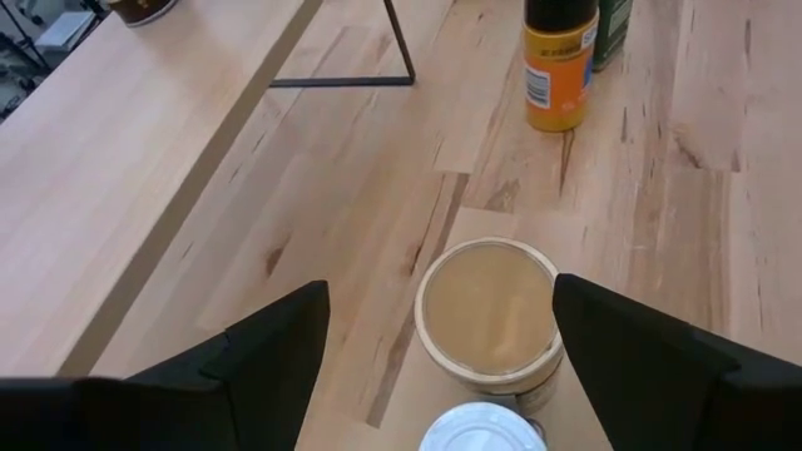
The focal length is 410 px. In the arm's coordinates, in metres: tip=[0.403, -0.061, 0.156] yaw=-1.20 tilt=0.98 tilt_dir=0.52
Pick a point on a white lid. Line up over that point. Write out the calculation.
White lid: pixel (480, 426)
Going straight down, the gripper lands at: (460, 355)
Offset right in the image: about 0.005 m
Offset up in the image: about -0.023 m
Image right, in the arm's axes = (cos(yaw), sin(yaw)) = (cos(-1.20), sin(-1.20)) = (0.362, -0.932)
Image up, in the arm's axes = (-sin(yaw), cos(yaw)) = (0.932, 0.362)
Move = offset right * image right + offset up * image up = 0.005 * (0.362, -0.932) + (-0.023) * (0.932, 0.362) = (-0.020, -0.013) m
Goal = tip + move = (0.403, -0.061) + (-0.020, -0.013) = (0.383, -0.074) m
Distance to move = sqrt((-0.020)^2 + (-0.013)^2) = 0.024 m
Lined up before the move (within 0.02 m)? 0.024 >= 0.02, so no
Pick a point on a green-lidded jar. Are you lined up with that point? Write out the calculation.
Green-lidded jar: pixel (619, 20)
Going straight down, the gripper lands at: (460, 355)
Offset right in the image: about 0.142 m
Offset up in the image: about 0.269 m
Image right, in the arm's axes = (cos(yaw), sin(yaw)) = (cos(-1.20), sin(-1.20)) = (0.362, -0.932)
Image up, in the arm's axes = (-sin(yaw), cos(yaw)) = (0.932, 0.362)
Move = offset right * image right + offset up * image up = 0.142 * (0.362, -0.932) + 0.269 * (0.932, 0.362) = (0.302, -0.035) m
Goal = tip + move = (0.403, -0.061) + (0.302, -0.035) = (0.705, -0.096) m
Distance to move = sqrt(0.302^2 + (-0.035)^2) = 0.304 m
Lined up (within 0.02 m)? 0.304 >= 0.02, so no
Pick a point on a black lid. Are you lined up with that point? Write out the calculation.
Black lid: pixel (558, 19)
Going straight down, the gripper lands at: (460, 355)
Offset right in the image: about 0.078 m
Offset up in the image: about 0.203 m
Image right, in the arm's axes = (cos(yaw), sin(yaw)) = (cos(-1.20), sin(-1.20)) = (0.362, -0.932)
Image up, in the arm's axes = (-sin(yaw), cos(yaw)) = (0.932, 0.362)
Move = offset right * image right + offset up * image up = 0.078 * (0.362, -0.932) + 0.203 * (0.932, 0.362) = (0.217, 0.001) m
Goal = tip + move = (0.403, -0.061) + (0.217, 0.001) = (0.620, -0.060) m
Distance to move = sqrt(0.217^2 + 0.001^2) = 0.217 m
Lined up (within 0.02 m)? 0.217 >= 0.02, so no
